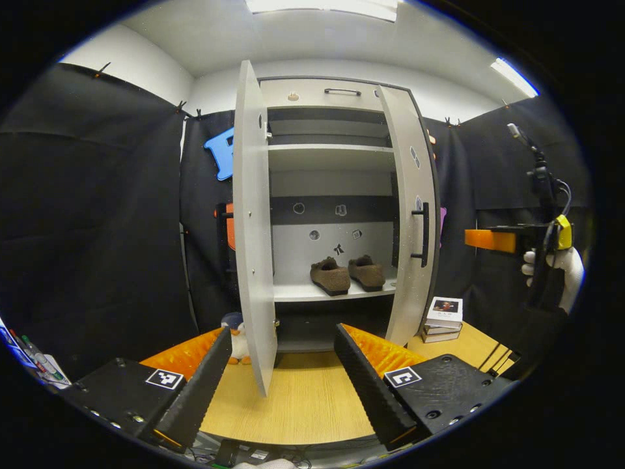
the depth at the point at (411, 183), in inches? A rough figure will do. About 14 inches.
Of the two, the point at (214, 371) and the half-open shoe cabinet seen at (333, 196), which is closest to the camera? The point at (214, 371), by the look of it.
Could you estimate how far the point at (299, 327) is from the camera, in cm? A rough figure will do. 64 centimeters from the camera.
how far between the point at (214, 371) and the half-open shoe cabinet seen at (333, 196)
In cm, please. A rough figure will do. Around 77 centimeters, point to point.
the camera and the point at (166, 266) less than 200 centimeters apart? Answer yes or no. Yes
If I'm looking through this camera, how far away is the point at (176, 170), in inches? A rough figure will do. The depth is 36 inches.
